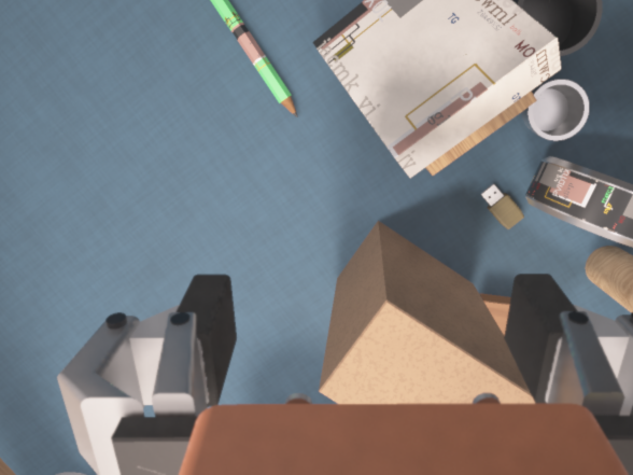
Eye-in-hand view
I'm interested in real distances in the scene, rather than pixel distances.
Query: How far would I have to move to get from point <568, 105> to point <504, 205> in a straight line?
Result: 8.5 cm
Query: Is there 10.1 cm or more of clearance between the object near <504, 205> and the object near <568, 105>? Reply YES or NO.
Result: NO
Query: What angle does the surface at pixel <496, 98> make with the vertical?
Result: 41°
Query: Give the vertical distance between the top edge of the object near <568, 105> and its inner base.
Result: 2.2 cm
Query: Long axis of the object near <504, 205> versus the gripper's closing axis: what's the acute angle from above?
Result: 48°
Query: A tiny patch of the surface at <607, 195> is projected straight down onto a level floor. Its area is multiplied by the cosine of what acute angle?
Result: 20°
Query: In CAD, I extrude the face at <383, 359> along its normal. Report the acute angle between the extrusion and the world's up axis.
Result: 0°
